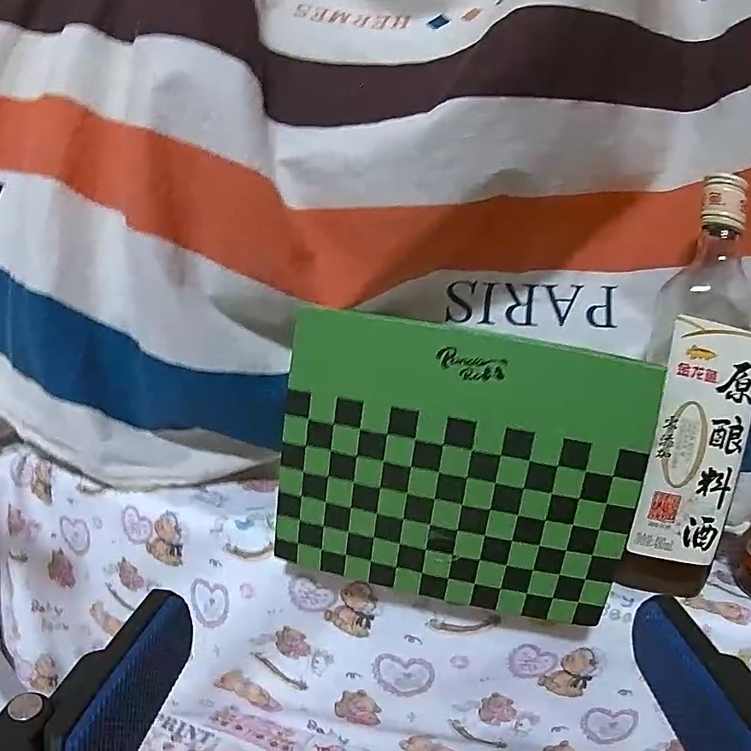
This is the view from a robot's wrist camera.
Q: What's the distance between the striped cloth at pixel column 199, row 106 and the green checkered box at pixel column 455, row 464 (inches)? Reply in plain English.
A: The distance of the striped cloth at pixel column 199, row 106 from the green checkered box at pixel column 455, row 464 is about 10.2 in.
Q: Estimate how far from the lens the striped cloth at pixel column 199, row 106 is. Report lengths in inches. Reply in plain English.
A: The z-distance from the camera to the striped cloth at pixel column 199, row 106 is 9.9 in.
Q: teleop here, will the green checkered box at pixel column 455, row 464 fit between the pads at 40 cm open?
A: Yep
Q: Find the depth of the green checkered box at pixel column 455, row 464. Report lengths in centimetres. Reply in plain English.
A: The distance from the camera to the green checkered box at pixel column 455, row 464 is 23.8 cm.
